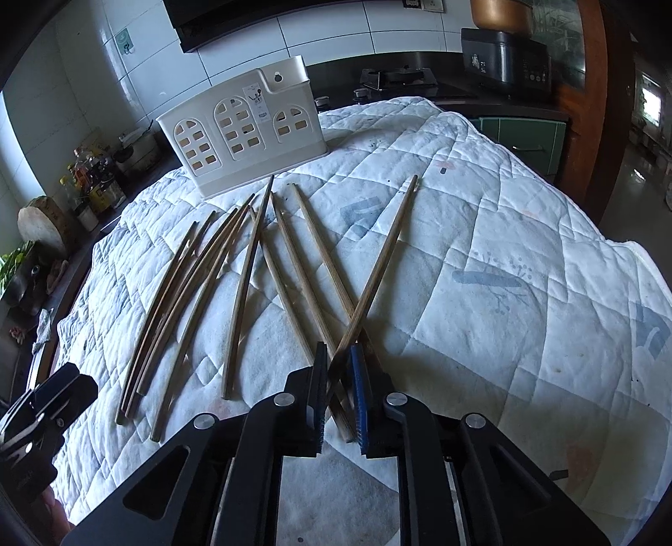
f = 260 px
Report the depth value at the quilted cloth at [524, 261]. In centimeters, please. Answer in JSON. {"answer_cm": 14.9}
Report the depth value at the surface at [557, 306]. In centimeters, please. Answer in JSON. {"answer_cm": 12.3}
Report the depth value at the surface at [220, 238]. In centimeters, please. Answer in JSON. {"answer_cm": 23.6}
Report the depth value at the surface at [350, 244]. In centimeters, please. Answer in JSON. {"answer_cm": 19.6}
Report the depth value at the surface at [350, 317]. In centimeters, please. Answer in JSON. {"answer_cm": 15.4}
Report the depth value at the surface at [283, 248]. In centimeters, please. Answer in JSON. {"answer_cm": 20.9}
